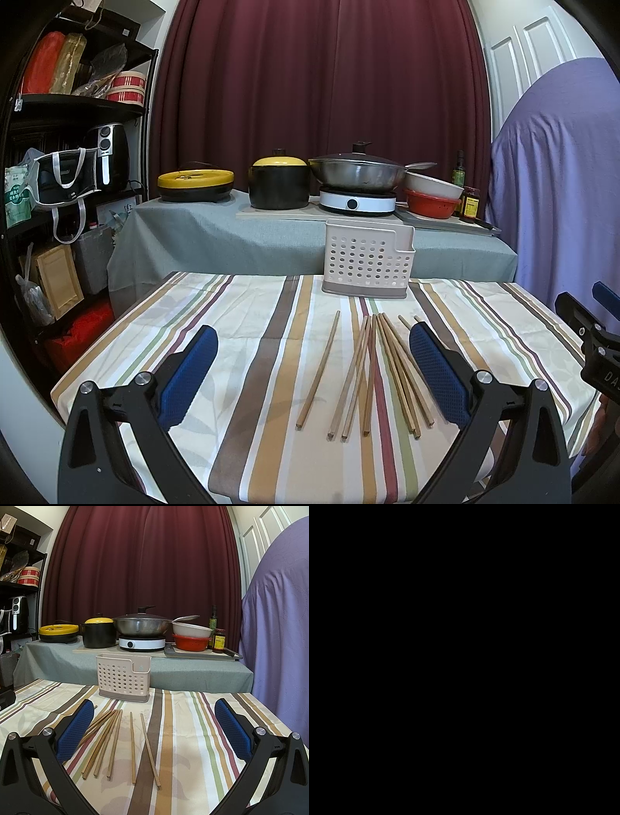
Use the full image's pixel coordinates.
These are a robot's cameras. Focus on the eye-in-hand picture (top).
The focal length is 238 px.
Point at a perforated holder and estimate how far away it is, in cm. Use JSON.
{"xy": [367, 256], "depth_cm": 46.3}
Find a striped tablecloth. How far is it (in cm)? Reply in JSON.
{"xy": [240, 310], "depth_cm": 42.5}
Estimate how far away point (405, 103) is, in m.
0.910
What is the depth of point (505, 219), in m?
0.764
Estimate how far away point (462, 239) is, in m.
0.645
